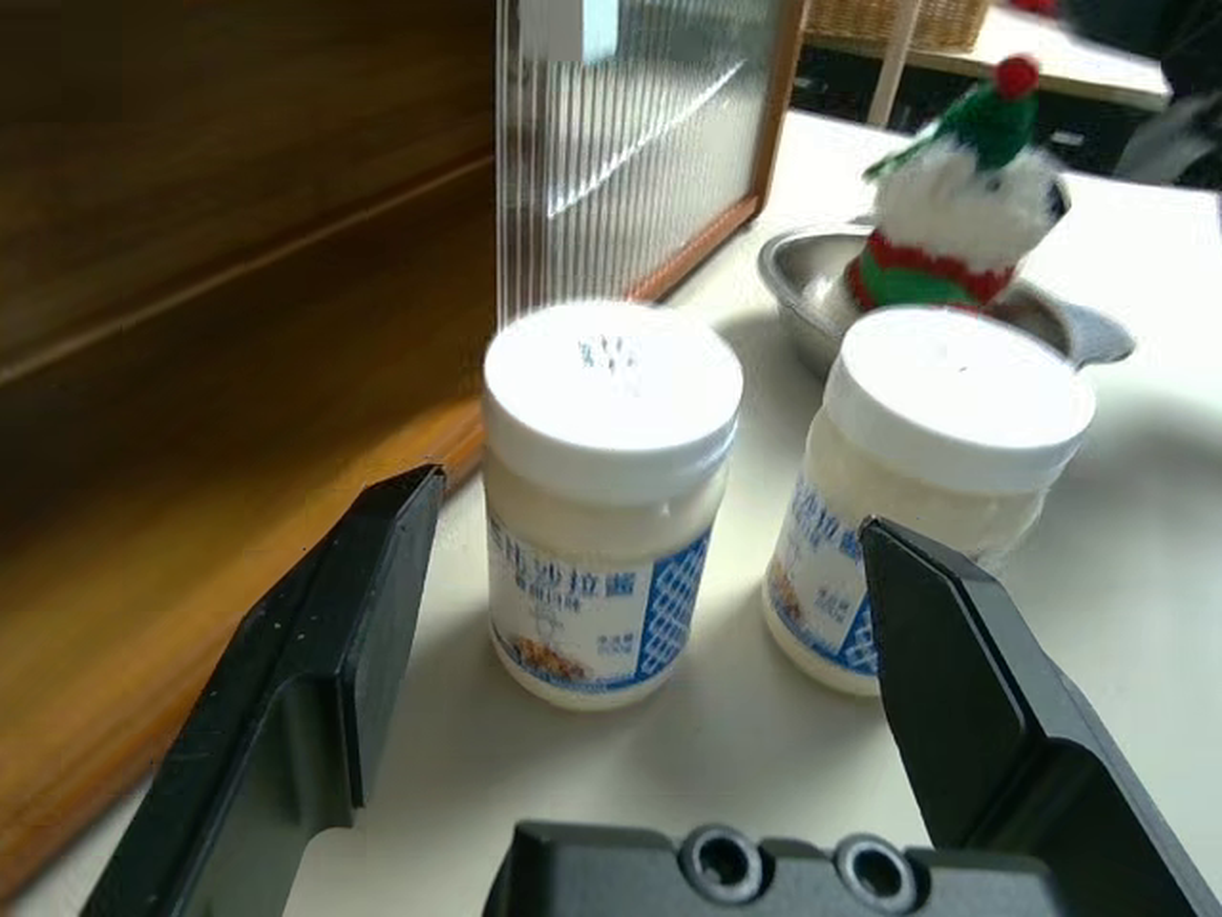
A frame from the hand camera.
How far is the nearer-to-cabinet bottle located at (608,501) from where the picture was taken in cm? Format: JSON
=> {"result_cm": 15.3}
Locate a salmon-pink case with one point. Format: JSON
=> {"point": null}
